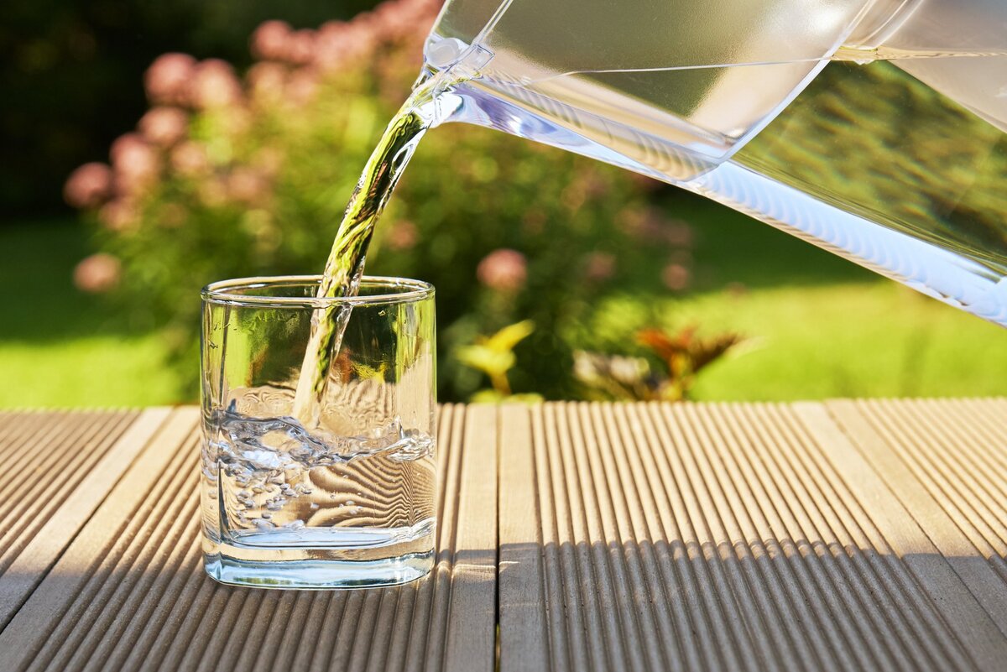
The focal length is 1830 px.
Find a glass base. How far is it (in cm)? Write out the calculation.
Pixel: (319, 571)
Edges: (206, 571), (432, 567)
Size in pixels = √((432 - 206)² + (571 - 567)²) = 226 px
Physical size ≈ 6.8 cm
Distance = focal length · physical size / size in pixels = 1830 · 6.8 / 226 = 55.1 cm
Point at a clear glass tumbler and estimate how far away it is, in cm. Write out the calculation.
Pixel: (327, 455)
Edges: (315, 277), (318, 587)
Size in pixels = √((318 - 315)² + (587 - 277)²) = 310 px
Physical size ≈ 9.4 cm
Distance = focal length · physical size / size in pixels = 1830 · 9.4 / 310 = 55.5 cm
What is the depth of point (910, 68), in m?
0.581
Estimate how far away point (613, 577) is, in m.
0.560
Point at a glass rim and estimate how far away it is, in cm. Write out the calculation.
Pixel: (272, 281)
Edges: (200, 293), (433, 291)
Size in pixels = √((433 - 200)² + (293 - 291)²) = 233 px
Physical size ≈ 7.2 cm
Distance = focal length · physical size / size in pixels = 1830 · 7.2 / 233 = 56.5 cm
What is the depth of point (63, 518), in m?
0.621
